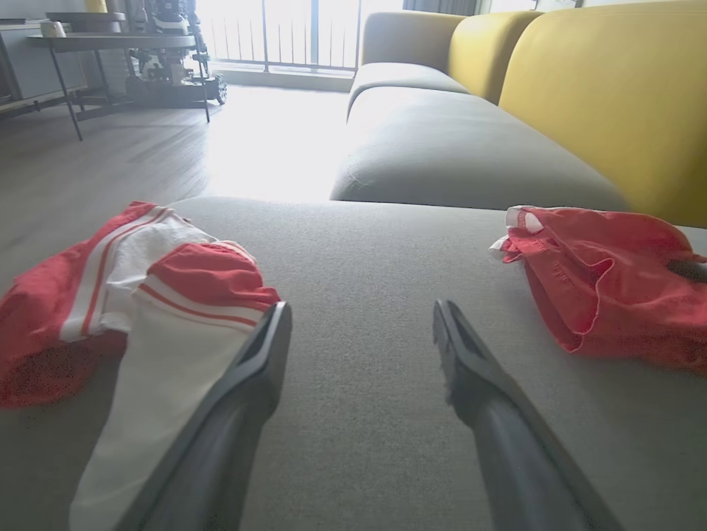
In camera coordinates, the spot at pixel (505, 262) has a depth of 0.340 m.
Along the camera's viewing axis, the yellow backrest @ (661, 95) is 0.633 m out.
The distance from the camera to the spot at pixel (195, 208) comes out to 0.451 m.
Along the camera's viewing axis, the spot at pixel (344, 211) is 0.436 m out.
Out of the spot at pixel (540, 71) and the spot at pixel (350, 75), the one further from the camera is the spot at pixel (350, 75).
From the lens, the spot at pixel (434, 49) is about 2.361 m away.
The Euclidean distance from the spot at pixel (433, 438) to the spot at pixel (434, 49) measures 2.698 m.
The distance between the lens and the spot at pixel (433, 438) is 0.203 m.
